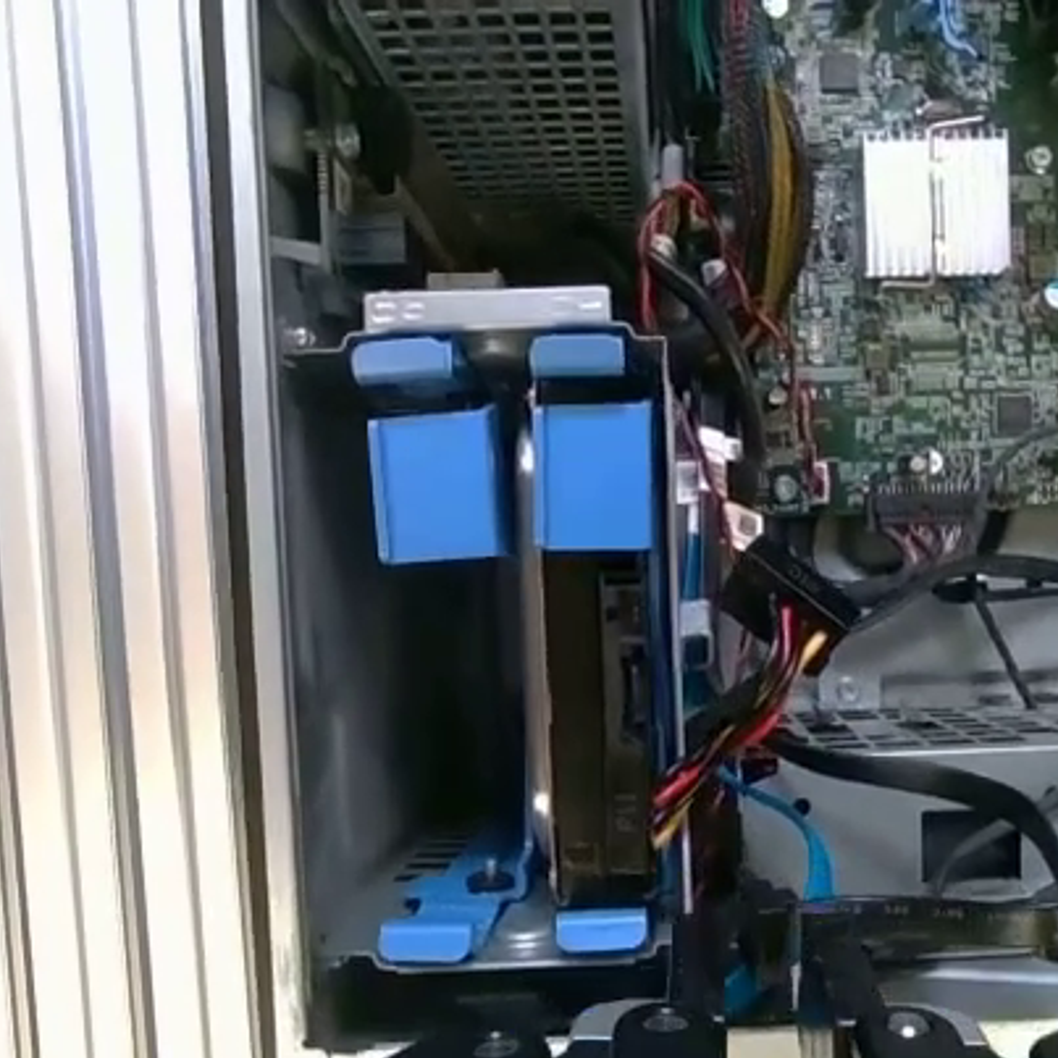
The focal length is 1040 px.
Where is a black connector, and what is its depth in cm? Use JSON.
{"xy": [773, 578], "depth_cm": 18.4}
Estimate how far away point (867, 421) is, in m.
0.324
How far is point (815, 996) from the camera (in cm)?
13.3
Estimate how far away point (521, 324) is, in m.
0.186
